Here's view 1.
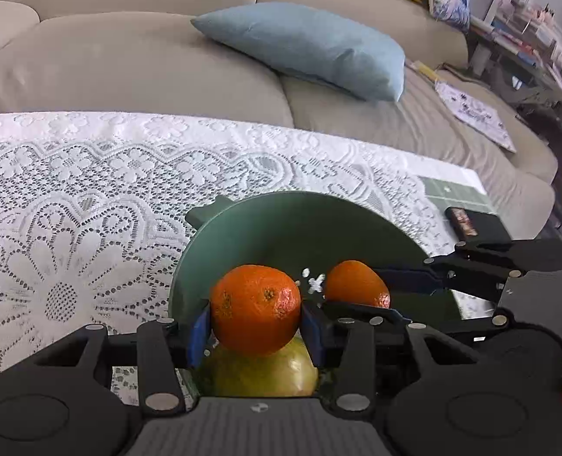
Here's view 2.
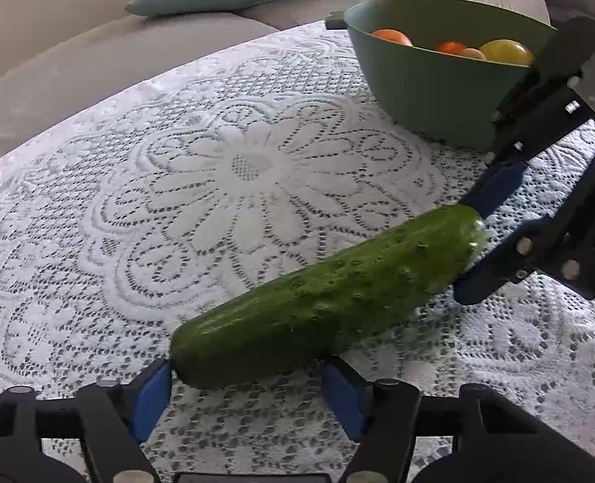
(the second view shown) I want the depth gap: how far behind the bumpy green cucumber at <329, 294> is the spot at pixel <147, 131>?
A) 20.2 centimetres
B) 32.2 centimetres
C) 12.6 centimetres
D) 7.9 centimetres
A) 20.2 centimetres
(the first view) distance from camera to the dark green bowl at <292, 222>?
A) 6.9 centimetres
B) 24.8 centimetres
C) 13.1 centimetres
B) 24.8 centimetres
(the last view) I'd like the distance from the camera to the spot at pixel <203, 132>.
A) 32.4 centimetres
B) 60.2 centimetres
A) 32.4 centimetres
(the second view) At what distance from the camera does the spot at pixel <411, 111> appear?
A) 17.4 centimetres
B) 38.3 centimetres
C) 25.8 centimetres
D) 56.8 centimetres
C) 25.8 centimetres
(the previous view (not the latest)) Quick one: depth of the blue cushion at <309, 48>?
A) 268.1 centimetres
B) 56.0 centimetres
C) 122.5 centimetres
B) 56.0 centimetres
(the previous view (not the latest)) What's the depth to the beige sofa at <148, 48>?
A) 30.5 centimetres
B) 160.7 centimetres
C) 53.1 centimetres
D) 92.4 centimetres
C) 53.1 centimetres
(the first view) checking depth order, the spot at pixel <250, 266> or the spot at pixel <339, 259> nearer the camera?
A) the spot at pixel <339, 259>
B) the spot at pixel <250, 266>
B) the spot at pixel <250, 266>
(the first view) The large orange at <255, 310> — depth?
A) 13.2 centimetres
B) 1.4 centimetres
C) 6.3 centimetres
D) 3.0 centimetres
A) 13.2 centimetres
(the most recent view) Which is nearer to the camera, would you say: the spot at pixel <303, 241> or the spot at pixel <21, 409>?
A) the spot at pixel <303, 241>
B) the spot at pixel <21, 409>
B) the spot at pixel <21, 409>
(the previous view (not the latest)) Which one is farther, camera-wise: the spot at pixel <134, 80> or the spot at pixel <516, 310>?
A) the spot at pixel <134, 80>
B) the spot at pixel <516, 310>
A) the spot at pixel <134, 80>
